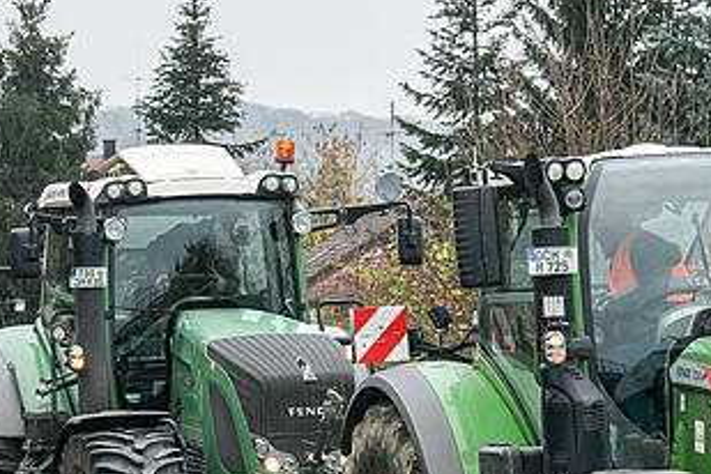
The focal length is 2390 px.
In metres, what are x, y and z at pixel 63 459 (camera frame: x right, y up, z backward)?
(-1.74, -1.32, -14.15)

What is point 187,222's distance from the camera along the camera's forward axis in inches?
601

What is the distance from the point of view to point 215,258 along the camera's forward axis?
15286 mm

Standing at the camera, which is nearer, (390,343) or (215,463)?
(215,463)

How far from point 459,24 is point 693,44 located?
18301mm

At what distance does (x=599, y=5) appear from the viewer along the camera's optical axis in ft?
143

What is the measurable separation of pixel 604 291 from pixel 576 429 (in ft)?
2.09

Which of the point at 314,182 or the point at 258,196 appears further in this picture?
the point at 314,182

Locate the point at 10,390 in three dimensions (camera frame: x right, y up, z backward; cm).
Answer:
(-226, -100, -1555)

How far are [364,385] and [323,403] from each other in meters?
2.63

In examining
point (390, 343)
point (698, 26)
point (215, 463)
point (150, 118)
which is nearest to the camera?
point (215, 463)

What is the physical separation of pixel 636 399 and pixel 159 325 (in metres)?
5.30

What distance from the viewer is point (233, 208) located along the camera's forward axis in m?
15.4

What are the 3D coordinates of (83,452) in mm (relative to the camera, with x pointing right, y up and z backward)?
(-1573, -1249, -13772)

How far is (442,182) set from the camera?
162 ft

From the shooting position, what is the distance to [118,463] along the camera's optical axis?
13.5 meters

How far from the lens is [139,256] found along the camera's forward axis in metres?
15.1

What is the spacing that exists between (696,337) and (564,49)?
3032 centimetres

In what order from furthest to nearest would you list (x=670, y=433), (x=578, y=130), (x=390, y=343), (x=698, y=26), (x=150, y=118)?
(x=150, y=118) → (x=698, y=26) → (x=578, y=130) → (x=390, y=343) → (x=670, y=433)

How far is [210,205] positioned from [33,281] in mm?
2231

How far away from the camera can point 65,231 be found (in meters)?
15.3

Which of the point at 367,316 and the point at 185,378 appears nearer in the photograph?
the point at 185,378

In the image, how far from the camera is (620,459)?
10.4m
